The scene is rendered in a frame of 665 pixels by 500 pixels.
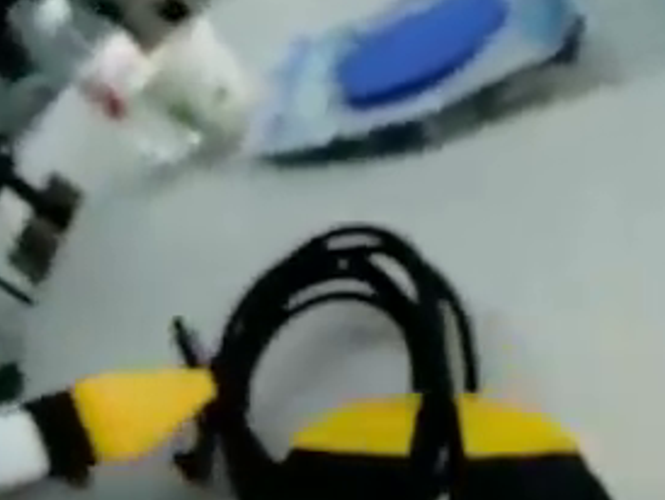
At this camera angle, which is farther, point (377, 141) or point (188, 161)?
point (188, 161)

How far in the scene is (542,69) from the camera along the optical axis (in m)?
0.200

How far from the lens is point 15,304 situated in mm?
1410

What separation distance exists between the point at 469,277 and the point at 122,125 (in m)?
0.325

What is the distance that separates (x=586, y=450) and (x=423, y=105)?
156mm

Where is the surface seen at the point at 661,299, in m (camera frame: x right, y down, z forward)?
(0.092, 0.017, 0.126)

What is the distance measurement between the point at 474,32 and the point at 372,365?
160 millimetres

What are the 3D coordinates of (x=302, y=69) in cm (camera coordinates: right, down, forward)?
(-2.2, -11.6, 32.1)

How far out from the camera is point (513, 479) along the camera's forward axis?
0.075 meters

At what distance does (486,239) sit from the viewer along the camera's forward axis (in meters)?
0.180

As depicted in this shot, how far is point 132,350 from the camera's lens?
0.320 metres

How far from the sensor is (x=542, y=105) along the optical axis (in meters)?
0.191

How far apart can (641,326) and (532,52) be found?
120mm

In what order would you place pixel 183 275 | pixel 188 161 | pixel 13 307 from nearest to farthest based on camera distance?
pixel 183 275 → pixel 188 161 → pixel 13 307

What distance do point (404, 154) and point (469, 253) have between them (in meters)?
0.071

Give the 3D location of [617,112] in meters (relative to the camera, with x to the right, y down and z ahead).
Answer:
(0.104, -0.049, 0.164)

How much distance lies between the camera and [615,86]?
0.556 feet

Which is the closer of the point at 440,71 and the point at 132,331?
the point at 440,71

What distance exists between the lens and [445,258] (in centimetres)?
18.9

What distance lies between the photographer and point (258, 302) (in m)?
0.194

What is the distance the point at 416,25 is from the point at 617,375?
0.703ft

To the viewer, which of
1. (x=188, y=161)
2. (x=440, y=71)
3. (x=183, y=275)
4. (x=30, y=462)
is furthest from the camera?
(x=188, y=161)

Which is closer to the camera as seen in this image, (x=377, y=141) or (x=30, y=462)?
(x=30, y=462)
